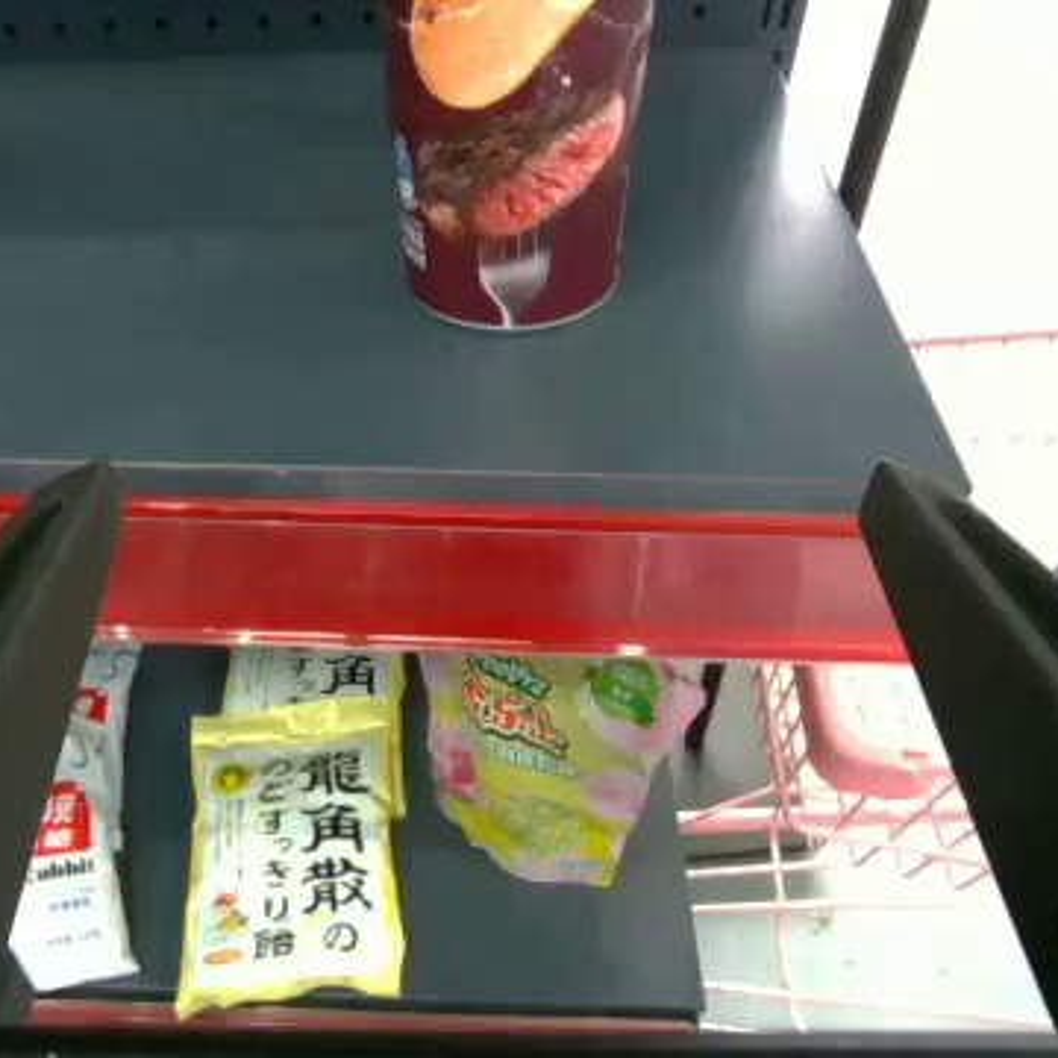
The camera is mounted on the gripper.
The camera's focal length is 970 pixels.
Prompt: If a tracker's offset is estimated x minus true x (rightward positive), and it put the estimate on the yellow packet at [298, 853] when the truth was the pale green pouch, is the offset negative or positive?
Response: negative

Prompt: If a scanner moves across this frame left to right, which of the yellow packet at [298, 853] or the pale green pouch gets scanned earlier?
Response: the yellow packet

